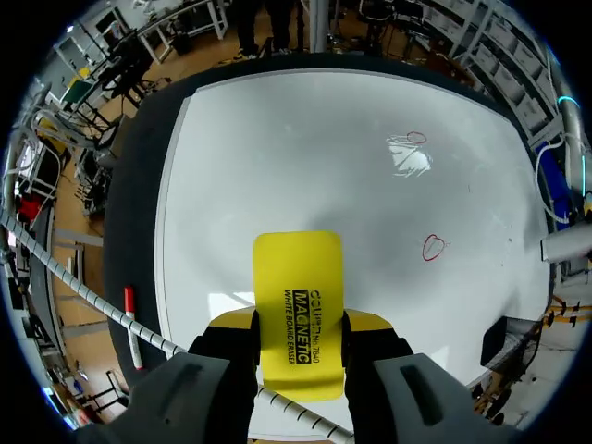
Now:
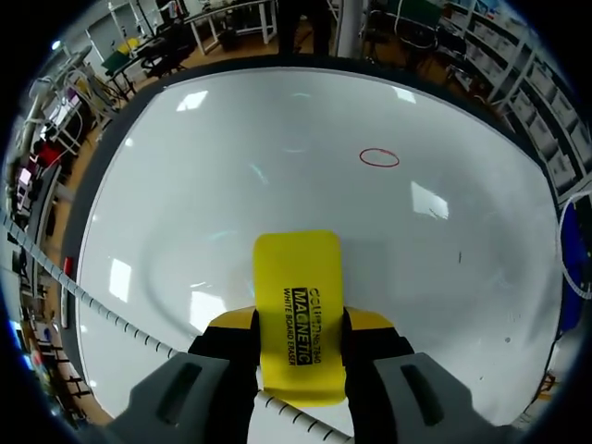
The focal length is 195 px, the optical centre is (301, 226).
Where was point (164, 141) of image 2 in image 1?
[245, 136]
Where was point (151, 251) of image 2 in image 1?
[291, 227]
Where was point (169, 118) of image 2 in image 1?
[233, 117]
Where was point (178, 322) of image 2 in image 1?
hidden
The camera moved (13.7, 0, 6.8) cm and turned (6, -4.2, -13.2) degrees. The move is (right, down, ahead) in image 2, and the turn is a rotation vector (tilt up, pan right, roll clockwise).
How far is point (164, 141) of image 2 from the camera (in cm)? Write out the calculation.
Same point in image 1: (245, 136)
Lens distortion: too large to triangulate
Depth by eye ≈ 17.8 cm
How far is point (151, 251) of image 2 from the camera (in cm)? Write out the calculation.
Same point in image 1: (291, 227)
Lens distortion: too large to triangulate
Depth by eye ≈ 13.7 cm
